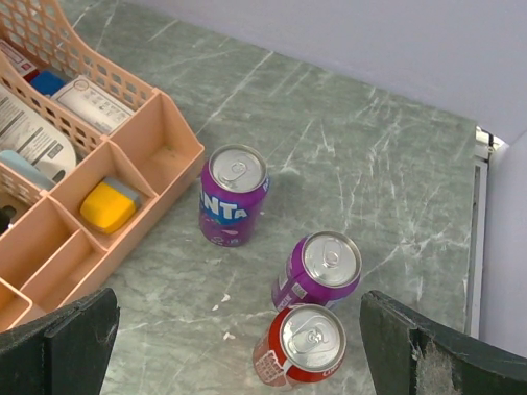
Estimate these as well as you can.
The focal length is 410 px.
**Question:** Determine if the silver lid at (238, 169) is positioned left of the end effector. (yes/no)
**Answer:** yes

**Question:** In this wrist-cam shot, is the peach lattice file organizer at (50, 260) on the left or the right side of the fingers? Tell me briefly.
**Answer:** Left.

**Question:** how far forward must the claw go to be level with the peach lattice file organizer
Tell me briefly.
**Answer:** About 14.4 cm, forward only.

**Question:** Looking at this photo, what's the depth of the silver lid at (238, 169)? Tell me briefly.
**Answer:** 37.9 cm, roughly.

